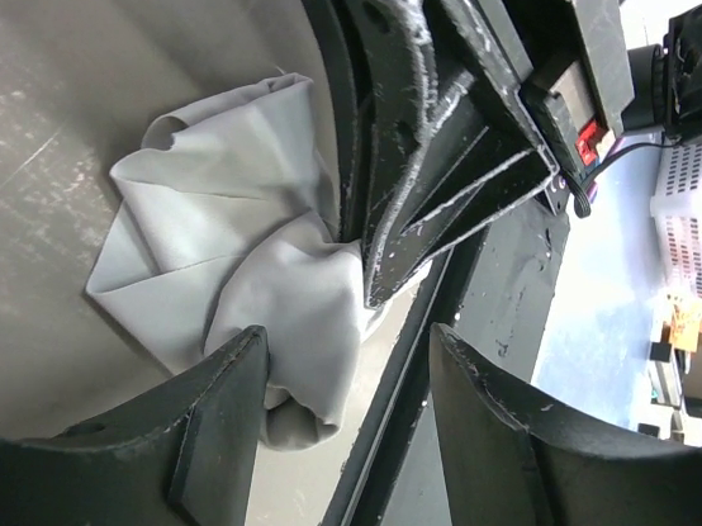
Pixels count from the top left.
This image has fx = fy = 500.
At what distance from the camera does the spot at (246, 454) appear (centimeters)?
Answer: 11.9
At what distance from the camera does the spot at (673, 46) appear (centimeters)?
Answer: 33.6
At what distance from the camera does the spot at (408, 391) appear (centimeters)?
Answer: 25.5
At what distance from the camera does the spot at (189, 58) appear (centimeters)?
Answer: 14.7
At what distance from the camera does the spot at (148, 356) appear (centimeters)?
Answer: 14.0
